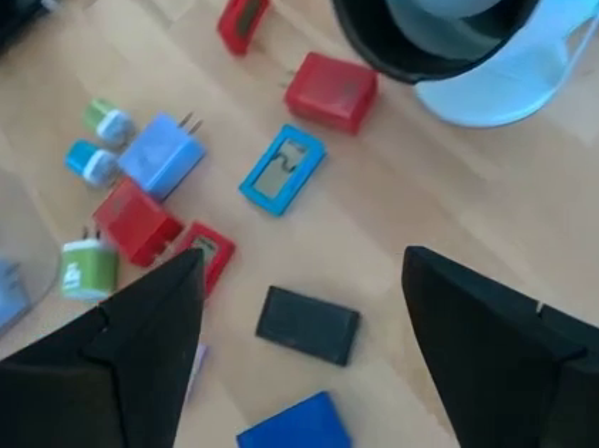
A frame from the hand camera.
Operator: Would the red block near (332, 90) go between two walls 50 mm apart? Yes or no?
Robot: No
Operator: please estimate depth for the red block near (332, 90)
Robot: 338 mm
